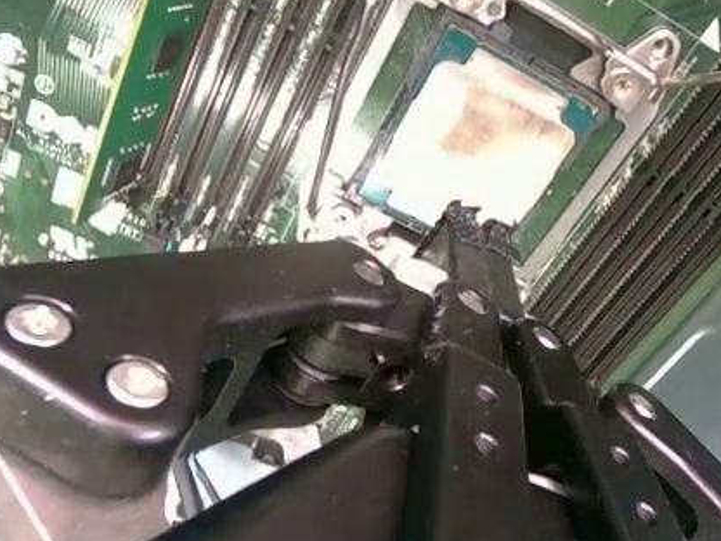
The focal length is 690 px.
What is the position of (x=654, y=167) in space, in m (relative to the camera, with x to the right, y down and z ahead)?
(0.082, -0.029, 0.187)

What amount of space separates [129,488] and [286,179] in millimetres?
140

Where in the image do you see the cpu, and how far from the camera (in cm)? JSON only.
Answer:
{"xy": [474, 139], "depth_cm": 18.1}

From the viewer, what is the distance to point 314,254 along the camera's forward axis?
112 mm

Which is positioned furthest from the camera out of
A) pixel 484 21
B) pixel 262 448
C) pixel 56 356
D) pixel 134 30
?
pixel 262 448

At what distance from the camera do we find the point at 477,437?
8.1 cm

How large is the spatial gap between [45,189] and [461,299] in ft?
0.463

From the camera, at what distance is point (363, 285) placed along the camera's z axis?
0.112 metres

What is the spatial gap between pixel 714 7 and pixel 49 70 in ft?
0.567

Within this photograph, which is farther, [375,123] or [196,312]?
[375,123]

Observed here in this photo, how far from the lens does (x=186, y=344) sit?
7.9 centimetres

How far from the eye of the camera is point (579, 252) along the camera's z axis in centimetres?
20.2

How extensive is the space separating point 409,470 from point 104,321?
0.037m

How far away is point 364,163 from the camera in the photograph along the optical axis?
0.192 m

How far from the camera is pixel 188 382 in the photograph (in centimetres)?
7.4

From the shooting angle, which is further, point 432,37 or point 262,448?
point 262,448

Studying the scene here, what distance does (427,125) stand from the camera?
7.13 inches

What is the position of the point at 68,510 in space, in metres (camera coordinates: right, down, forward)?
(-0.027, 0.022, 0.065)
